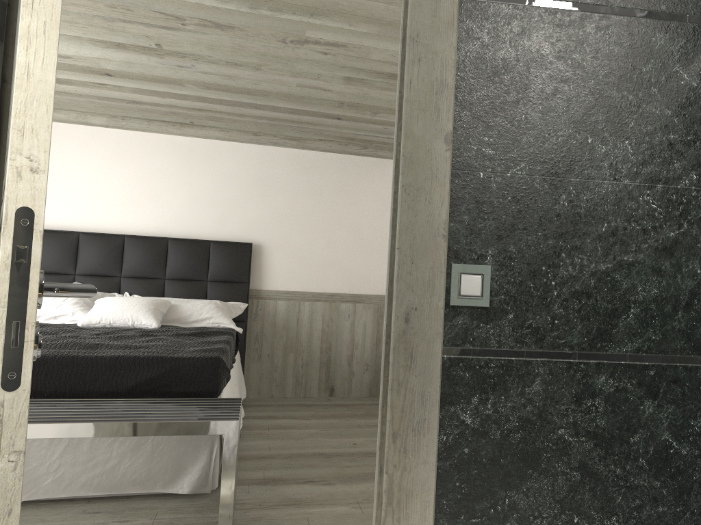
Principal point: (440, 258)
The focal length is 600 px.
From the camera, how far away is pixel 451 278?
6.04 ft

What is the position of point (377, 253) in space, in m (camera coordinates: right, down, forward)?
(-0.71, -0.05, 6.75)

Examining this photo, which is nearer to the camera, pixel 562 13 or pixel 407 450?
pixel 407 450

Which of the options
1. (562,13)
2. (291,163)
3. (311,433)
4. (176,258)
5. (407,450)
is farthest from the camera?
(291,163)

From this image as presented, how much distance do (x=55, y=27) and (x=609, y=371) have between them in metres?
1.65

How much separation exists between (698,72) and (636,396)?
108 cm

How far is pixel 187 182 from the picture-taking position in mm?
6199

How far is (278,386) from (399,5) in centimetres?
442

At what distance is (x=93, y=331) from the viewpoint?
4.54 meters

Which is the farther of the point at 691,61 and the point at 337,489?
the point at 337,489

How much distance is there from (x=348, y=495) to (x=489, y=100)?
2.62 metres

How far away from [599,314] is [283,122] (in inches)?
183

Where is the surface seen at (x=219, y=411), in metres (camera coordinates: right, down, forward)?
(-1.15, 0.80, 3.11)

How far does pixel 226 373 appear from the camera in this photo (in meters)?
3.60

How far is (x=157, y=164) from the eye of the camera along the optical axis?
20.1ft

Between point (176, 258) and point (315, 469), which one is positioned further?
point (176, 258)

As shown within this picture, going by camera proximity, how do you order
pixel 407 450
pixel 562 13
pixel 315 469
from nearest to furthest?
pixel 407 450 → pixel 562 13 → pixel 315 469

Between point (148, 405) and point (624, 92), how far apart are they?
2.83 metres

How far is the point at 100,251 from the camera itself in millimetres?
5814

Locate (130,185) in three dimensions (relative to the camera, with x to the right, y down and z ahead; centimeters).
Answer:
(-313, -73, 604)

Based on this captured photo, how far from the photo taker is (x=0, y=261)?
86 centimetres

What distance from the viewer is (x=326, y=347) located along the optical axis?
21.5ft

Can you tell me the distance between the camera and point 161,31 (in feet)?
12.4
